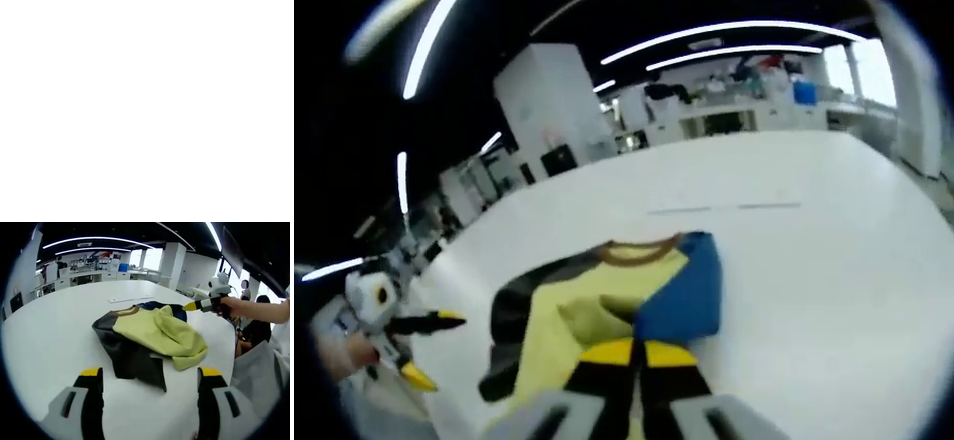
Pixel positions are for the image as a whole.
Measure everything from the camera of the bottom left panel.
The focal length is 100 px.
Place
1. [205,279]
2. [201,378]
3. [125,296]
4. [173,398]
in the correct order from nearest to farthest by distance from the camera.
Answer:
[201,378]
[173,398]
[125,296]
[205,279]

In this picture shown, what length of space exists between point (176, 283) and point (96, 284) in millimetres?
4475

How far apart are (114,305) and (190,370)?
40.5 cm

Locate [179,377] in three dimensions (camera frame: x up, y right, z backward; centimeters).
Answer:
(-11.3, 7.0, -19.3)

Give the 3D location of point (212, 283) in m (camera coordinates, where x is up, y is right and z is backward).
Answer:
(0.149, 0.209, -0.241)

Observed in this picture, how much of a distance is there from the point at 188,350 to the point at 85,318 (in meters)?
0.356

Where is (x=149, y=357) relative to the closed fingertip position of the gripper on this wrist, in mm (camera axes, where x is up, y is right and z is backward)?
(-15, 3, -86)

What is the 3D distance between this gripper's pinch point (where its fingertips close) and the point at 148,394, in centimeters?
8.1

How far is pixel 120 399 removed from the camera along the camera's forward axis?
13.4 centimetres

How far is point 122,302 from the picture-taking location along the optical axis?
46.7 centimetres

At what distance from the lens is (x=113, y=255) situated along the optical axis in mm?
3807

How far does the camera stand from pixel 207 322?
0.475m

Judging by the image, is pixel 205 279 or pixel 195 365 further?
pixel 205 279

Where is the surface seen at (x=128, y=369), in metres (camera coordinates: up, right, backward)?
(-0.083, -0.041, -0.180)

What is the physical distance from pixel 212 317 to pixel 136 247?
767.4cm

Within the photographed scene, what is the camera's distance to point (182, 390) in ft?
0.545

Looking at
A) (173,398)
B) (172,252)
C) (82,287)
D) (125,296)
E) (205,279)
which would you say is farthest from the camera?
(205,279)

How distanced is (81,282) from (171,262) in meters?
3.805

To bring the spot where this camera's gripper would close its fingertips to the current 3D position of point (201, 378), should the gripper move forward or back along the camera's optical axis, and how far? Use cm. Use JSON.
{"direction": "back", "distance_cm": 3.9}

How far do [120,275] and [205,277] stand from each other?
4143 millimetres

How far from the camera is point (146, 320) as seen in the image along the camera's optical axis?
336 millimetres

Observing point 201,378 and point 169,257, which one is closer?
point 201,378

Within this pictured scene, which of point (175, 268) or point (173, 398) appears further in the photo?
point (175, 268)

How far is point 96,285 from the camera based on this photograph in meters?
0.692

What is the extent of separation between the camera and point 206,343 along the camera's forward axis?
316 mm

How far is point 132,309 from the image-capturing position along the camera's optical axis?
39.7 centimetres

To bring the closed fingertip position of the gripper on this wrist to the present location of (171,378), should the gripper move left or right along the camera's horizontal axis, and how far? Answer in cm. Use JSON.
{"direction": "right", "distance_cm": 5.3}
